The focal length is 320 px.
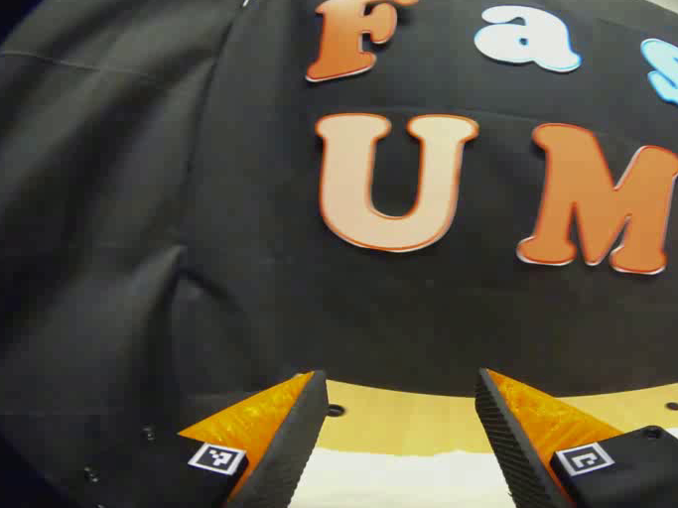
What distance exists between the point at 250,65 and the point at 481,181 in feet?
2.256

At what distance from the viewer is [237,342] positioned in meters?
0.778

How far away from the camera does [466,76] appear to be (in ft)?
1.774

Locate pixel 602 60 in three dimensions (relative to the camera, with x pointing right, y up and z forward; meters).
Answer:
(0.543, 0.494, 0.382)

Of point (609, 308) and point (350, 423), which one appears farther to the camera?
point (350, 423)

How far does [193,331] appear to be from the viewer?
0.736 m

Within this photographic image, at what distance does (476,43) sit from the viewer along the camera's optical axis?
0.512m

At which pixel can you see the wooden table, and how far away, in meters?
[412, 425], 0.566 meters

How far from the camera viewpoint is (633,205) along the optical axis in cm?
41.3

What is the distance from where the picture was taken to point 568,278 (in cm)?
51.0

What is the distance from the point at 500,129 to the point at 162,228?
787 millimetres

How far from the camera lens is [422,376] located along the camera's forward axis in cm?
68.7

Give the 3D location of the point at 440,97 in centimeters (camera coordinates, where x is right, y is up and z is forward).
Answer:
(20.0, 38.0, 57.4)

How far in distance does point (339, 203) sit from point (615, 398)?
83.6cm

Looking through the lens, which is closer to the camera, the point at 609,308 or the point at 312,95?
the point at 609,308

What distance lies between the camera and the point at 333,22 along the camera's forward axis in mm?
642

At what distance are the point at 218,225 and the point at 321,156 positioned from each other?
0.306 meters

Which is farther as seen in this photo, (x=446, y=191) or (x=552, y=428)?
(x=446, y=191)
